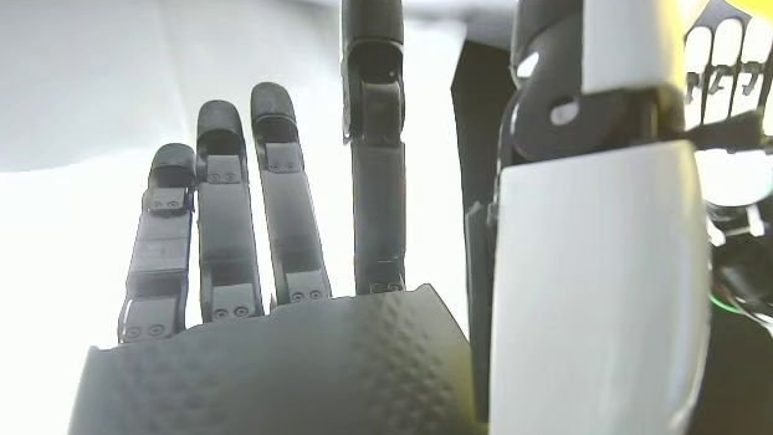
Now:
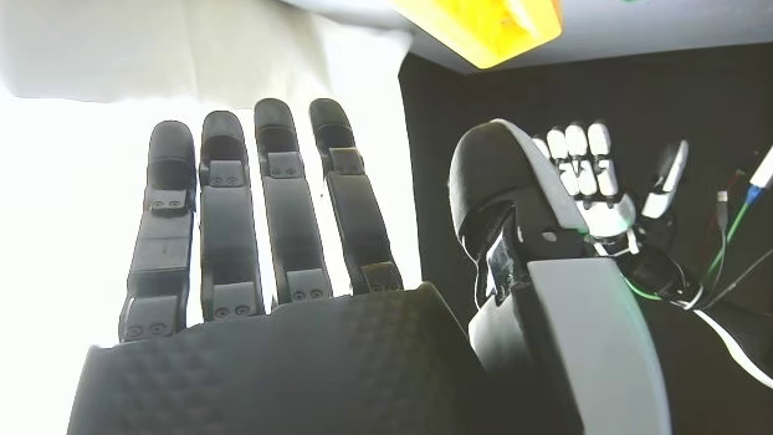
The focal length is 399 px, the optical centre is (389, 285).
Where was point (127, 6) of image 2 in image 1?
[92, 37]
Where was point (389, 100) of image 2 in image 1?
[440, 111]
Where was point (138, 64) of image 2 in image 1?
[114, 115]
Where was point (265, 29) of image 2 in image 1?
[280, 40]
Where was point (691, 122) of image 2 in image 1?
out of view
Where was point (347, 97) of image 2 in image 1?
hidden
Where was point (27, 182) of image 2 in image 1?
out of view
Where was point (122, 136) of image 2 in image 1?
[102, 215]
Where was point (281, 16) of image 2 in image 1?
[300, 19]
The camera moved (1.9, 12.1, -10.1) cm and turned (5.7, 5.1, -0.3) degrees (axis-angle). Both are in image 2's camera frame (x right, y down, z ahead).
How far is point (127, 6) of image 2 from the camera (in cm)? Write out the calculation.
Match in image 1: (92, 37)
Lens distortion: too large to triangulate
Estimated depth ≈ 37.2 cm
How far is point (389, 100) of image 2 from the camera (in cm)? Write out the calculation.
Match in image 1: (440, 111)
Lens distortion: small
With the camera's turn undone = (440, 111) rotated by (-5.7, -5.1, 0.3) degrees = (404, 158)
Parallax in y = 158 - 100 = 58 px
Pixels from centre = 158 - 285 = -127 px
Depth = (focal length · move down - pixels from centre · move ahead) / parallax = (399 · 12.1 - (-127) · (-10.1)) / 58 = (4827.9 - 1282.7) / 58 = 3545.2 / 58 = 61.1 cm
